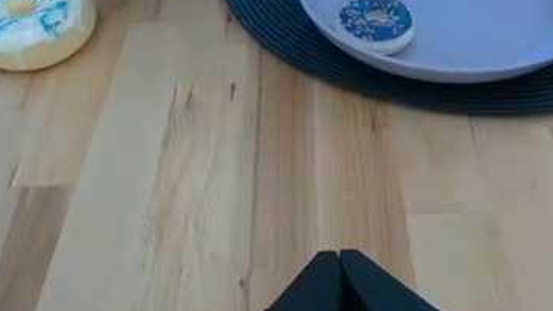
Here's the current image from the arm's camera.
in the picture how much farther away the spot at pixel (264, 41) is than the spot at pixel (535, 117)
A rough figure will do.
59 millimeters.
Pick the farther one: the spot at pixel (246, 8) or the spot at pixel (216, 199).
The spot at pixel (246, 8).
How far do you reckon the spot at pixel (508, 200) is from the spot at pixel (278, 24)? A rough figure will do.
193 millimeters.
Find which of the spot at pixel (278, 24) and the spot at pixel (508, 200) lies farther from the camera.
The spot at pixel (278, 24).
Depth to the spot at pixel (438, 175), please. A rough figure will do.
264 millimeters.
